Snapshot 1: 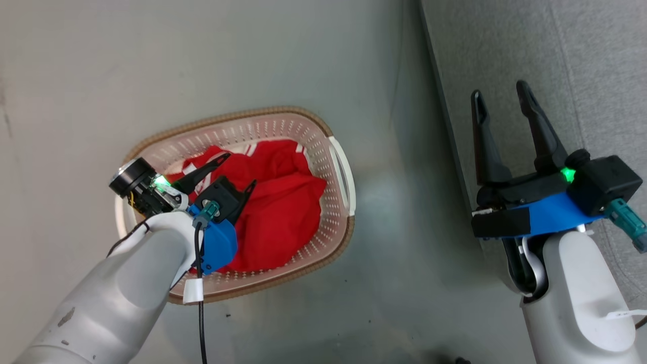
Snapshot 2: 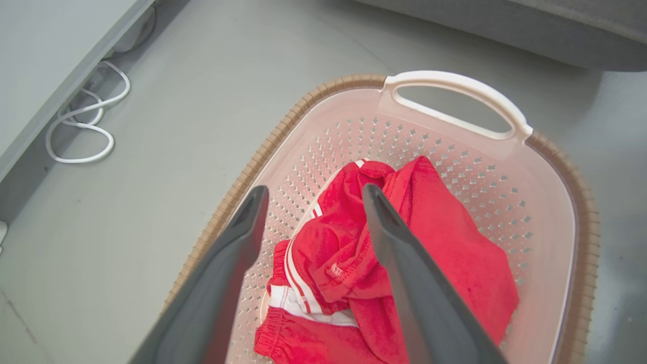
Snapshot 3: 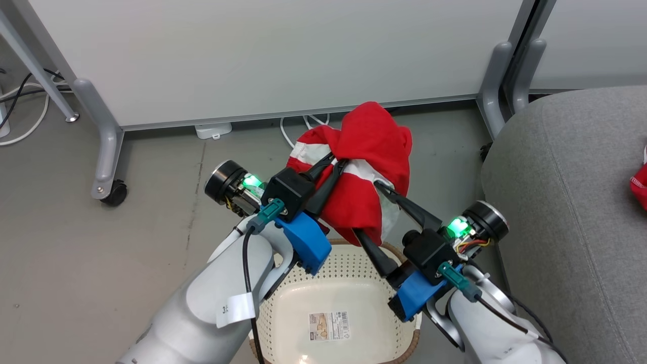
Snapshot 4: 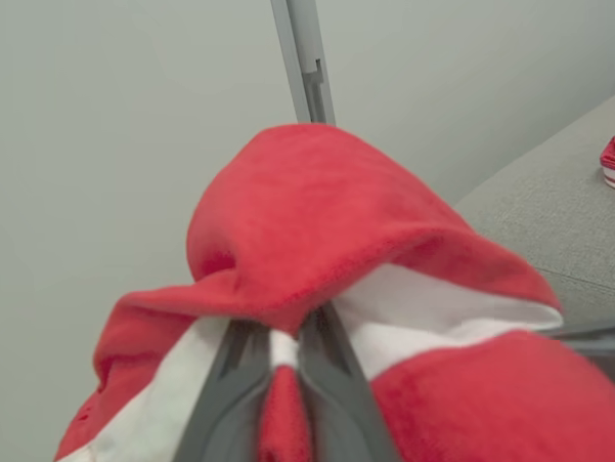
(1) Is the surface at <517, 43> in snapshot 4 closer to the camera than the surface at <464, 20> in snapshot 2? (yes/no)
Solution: no
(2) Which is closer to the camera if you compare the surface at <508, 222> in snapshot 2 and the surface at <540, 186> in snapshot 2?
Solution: the surface at <540, 186> in snapshot 2
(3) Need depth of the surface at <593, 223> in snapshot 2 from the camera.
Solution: 14.7 cm
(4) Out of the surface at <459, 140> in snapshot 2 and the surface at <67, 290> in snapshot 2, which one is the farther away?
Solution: the surface at <67, 290> in snapshot 2
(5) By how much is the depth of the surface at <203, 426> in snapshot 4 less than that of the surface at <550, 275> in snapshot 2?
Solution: 9.2 cm
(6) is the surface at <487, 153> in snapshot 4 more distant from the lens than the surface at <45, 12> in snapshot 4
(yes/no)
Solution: yes
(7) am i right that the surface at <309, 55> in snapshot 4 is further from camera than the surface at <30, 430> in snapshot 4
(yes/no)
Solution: yes
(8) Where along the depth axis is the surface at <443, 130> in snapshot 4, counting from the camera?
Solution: 96.7 cm
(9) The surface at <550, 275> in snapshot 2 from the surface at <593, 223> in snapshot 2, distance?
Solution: 4.2 cm
